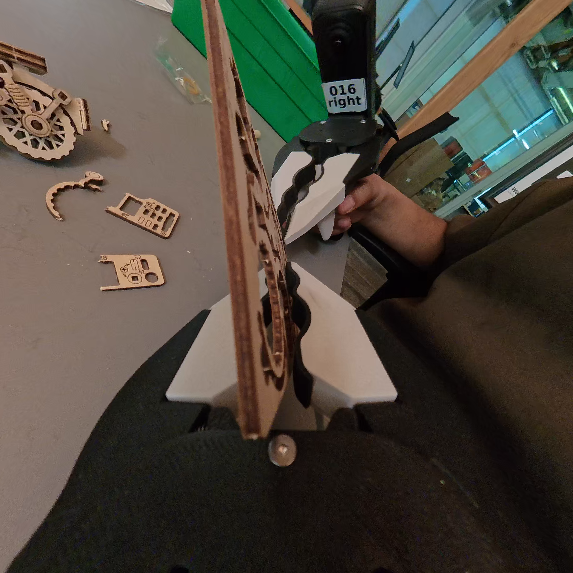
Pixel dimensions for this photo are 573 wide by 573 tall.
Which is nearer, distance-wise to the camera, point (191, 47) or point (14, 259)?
point (14, 259)

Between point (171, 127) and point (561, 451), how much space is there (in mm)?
368

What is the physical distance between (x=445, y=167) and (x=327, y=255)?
4562 millimetres

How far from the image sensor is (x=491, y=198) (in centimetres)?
63.3

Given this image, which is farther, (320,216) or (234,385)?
(320,216)

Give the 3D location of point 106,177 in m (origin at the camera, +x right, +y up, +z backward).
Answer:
(-0.122, 0.074, -0.163)

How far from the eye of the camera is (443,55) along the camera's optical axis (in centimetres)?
402.4

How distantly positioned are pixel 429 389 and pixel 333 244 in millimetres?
275

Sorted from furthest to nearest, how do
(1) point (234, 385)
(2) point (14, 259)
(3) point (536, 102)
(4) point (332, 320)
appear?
(3) point (536, 102), (2) point (14, 259), (4) point (332, 320), (1) point (234, 385)

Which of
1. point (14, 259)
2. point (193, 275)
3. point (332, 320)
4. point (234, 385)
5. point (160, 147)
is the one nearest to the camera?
point (234, 385)

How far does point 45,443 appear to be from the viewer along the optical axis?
92mm

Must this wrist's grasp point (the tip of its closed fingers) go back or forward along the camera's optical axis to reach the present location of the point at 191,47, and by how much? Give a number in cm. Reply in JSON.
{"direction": "forward", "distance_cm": 19.8}

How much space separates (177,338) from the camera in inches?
3.22

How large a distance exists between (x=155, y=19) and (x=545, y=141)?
4.17m

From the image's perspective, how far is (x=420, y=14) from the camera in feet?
13.67

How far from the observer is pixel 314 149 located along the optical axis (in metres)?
0.22

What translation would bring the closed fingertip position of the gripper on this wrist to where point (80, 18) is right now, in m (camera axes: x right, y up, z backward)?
(-0.194, 0.237, -0.073)

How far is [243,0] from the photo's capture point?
30.5 centimetres

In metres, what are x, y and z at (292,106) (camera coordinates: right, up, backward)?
(0.010, 0.273, -0.363)

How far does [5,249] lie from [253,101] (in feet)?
1.28

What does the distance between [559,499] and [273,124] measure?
484mm

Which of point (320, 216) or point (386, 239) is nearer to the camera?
point (320, 216)

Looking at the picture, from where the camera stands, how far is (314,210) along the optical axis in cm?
17.7

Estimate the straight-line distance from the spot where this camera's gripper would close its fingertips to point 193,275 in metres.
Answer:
0.07

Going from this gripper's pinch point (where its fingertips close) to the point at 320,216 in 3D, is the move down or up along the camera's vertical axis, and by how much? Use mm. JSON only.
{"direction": "up", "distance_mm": 38}

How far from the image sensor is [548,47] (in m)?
3.54

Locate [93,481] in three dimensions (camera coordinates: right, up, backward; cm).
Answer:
(-3.9, -4.0, -4.9)
